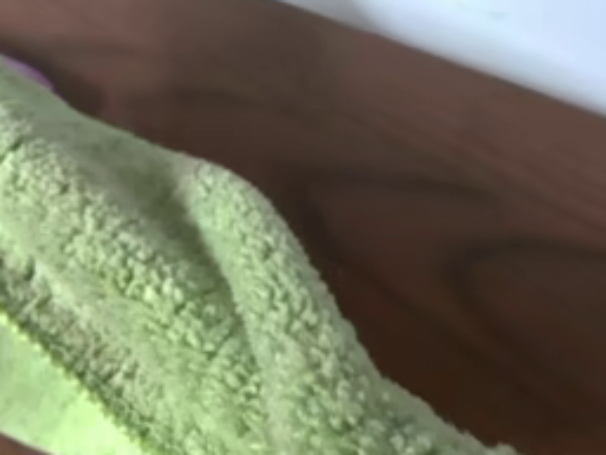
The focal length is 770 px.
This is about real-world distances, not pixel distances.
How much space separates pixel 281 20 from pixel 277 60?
3.1 cm

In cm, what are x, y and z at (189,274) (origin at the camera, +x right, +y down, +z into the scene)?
(-1.6, 0.7, 11.1)

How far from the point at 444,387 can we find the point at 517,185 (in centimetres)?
10.6

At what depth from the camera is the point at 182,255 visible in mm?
113

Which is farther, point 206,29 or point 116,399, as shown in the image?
point 206,29

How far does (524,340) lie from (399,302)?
5.6cm

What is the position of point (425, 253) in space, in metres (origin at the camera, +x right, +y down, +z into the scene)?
(0.057, 0.012, 0.351)

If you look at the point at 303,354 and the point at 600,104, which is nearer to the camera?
the point at 303,354

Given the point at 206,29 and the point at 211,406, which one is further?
the point at 206,29

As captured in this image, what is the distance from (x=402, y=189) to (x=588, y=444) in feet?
0.469

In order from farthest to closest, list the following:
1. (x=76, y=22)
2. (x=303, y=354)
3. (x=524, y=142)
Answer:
(x=76, y=22) > (x=524, y=142) > (x=303, y=354)

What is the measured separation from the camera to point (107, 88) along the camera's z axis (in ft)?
1.453

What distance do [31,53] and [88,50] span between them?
38 mm

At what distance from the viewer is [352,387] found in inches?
3.40

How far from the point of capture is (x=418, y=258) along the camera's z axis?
35.1 centimetres

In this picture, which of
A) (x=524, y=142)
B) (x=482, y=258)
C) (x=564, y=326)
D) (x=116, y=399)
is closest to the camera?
(x=116, y=399)

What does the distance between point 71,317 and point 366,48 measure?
328 millimetres

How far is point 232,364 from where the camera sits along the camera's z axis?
0.339 feet

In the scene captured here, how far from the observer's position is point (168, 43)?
45.2cm

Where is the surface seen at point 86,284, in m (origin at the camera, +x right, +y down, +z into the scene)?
(-0.033, 0.009, 0.118)

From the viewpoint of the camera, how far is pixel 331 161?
0.388 meters

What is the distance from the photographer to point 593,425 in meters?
0.299

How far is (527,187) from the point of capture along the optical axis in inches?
14.11
